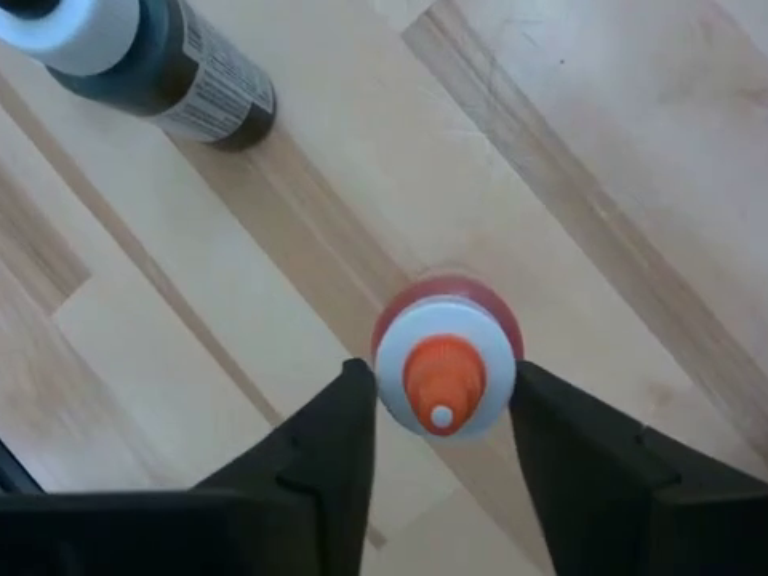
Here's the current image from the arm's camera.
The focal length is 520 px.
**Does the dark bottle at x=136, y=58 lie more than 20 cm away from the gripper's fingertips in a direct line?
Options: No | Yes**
No

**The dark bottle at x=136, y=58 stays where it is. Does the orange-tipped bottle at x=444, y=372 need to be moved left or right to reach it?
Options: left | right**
left

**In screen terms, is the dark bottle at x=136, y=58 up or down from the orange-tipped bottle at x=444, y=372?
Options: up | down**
up

